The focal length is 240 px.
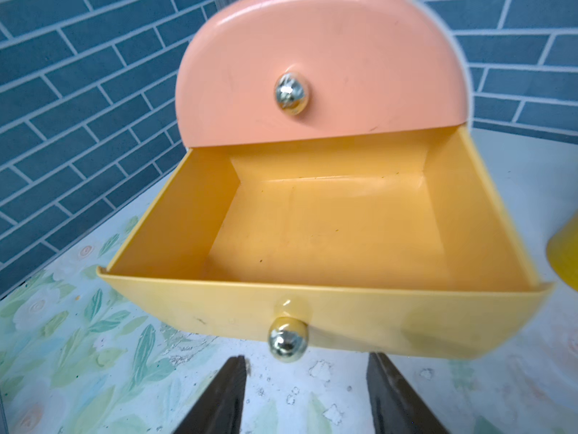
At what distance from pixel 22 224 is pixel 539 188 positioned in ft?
2.761

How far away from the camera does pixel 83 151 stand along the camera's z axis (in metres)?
0.497

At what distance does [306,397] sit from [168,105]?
2.030ft

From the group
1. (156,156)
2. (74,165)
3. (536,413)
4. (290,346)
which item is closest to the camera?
(290,346)

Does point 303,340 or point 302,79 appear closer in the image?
point 303,340

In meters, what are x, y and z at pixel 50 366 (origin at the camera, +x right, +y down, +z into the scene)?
(-0.304, 0.178, 0.320)

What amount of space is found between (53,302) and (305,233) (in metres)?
0.429

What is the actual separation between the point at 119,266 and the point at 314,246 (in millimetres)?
141

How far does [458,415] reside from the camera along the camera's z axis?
19.7cm

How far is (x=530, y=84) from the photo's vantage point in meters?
0.368

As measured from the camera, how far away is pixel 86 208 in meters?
0.530

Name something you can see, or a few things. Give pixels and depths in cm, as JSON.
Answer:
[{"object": "yellow drawer", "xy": [326, 225], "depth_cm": 22.1}]

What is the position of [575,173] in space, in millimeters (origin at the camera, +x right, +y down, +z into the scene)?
(403, -58, 323)

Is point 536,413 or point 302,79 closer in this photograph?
point 302,79

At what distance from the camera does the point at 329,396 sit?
0.745ft

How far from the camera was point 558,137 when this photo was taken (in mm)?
377

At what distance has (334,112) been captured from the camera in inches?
6.52

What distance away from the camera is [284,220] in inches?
9.34
